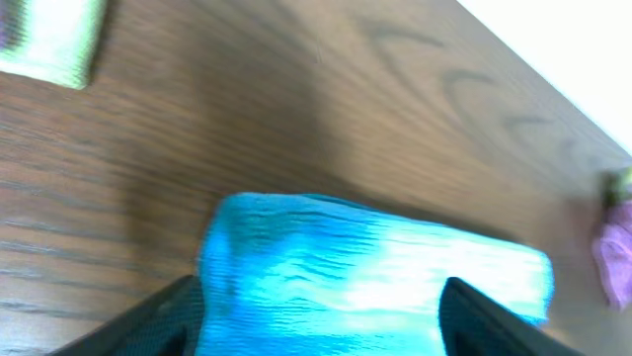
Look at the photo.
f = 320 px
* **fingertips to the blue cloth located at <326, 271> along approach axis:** 50 mm
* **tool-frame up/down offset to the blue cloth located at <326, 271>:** down: 38 mm
